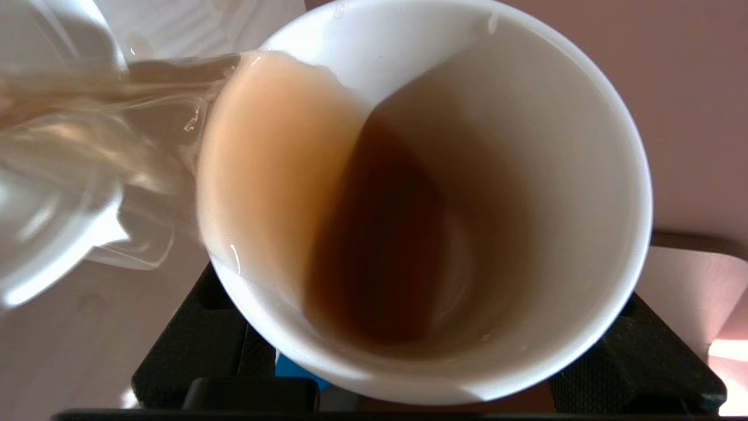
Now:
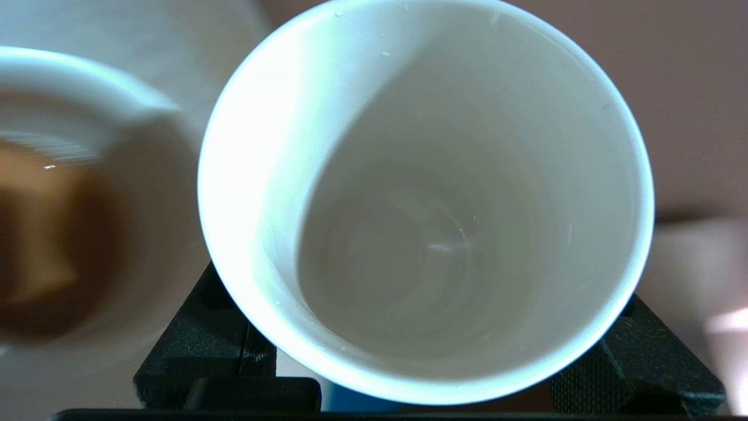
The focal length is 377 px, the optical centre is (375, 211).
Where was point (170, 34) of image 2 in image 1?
out of view
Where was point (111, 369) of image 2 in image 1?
[23, 314]
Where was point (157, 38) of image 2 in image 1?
out of view
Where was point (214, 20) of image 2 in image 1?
out of view
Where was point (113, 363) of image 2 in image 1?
[26, 307]
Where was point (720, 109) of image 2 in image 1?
out of view
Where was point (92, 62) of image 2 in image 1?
out of view
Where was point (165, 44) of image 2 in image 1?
out of view
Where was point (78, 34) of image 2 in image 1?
out of view
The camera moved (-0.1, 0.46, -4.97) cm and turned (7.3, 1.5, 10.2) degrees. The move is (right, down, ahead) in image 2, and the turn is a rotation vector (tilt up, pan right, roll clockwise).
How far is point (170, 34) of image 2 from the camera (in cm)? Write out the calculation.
In image 1: out of view, so can't triangulate
Estimated depth ≈ 25.9 cm
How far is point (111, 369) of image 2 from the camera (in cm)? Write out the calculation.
In image 1: (23, 314)
Lens distortion: small
Without the rotation = (23, 314) rotated by (-7.3, -1.5, -10.2) degrees = (14, 439)
Parallax in x = 14 − 111 = -97 px
Pixels from centre = 14 − 375 = -361 px
Depth = (focal length × move right − pixels from centre × move ahead) / parallax = (377 × (-0.1) − (-361) × (-4.97)) / (-97) = (-37.7 − 1794.17) / (-97) = -1831.87 / (-97) = 18.9 cm
